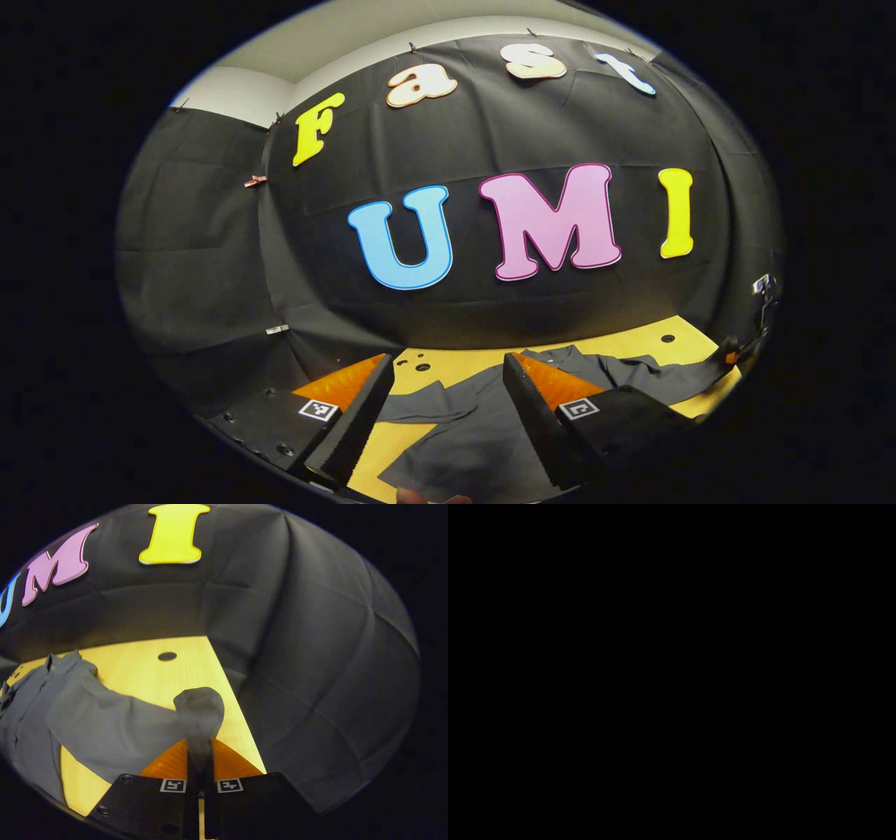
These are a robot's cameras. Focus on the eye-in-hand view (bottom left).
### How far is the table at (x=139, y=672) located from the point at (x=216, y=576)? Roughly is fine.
~36 centimeters

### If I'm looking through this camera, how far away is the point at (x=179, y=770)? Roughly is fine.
~8 centimeters

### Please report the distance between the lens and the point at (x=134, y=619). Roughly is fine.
~38 centimeters

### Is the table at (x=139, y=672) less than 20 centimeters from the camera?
No

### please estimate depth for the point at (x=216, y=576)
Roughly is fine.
~34 centimeters

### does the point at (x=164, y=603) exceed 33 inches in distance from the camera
No

